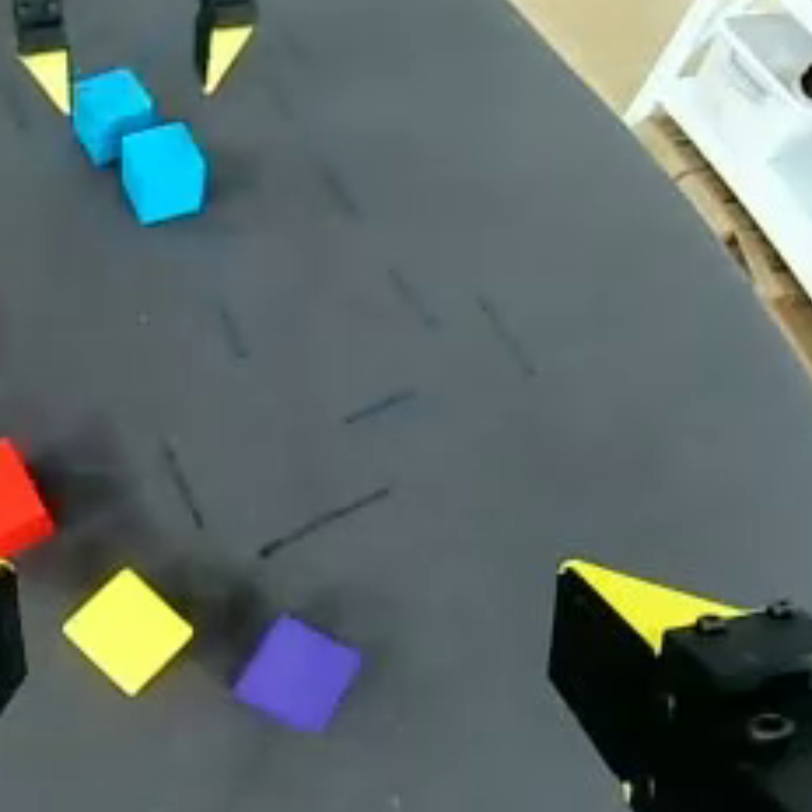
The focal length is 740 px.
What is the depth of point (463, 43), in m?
0.450
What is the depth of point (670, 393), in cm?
33.5
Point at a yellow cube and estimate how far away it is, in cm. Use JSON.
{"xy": [124, 628], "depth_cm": 21.2}
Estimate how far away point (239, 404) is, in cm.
29.4
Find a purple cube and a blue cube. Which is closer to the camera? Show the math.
Purple cube: at (302, 670), depth ≈ 21.5 cm
Blue cube: at (162, 162), depth ≈ 31.3 cm
Compare the depths: 21.5 < 31.3
Closer: purple cube
